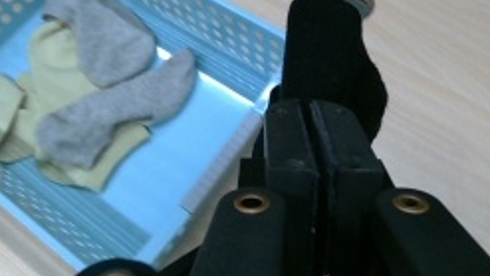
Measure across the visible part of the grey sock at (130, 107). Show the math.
True span ~ 14.1 cm
Opposite edges: (45, 153), (194, 74)
Span in pixels = sqrt((194 - 45)**2 + (153 - 74)**2) = 169 px
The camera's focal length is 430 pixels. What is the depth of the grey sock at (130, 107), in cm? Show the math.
Distance from the camera = focal length * true span / span in pixels = 430 * 14.1 / 169 = 35.9 cm
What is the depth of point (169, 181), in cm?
36.4
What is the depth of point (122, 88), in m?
0.390
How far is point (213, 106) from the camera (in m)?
0.391
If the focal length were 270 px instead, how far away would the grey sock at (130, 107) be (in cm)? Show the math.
Distance from the camera = focal length * true span / span in pixels = 270 * 14.1 / 169 = 22.5 cm
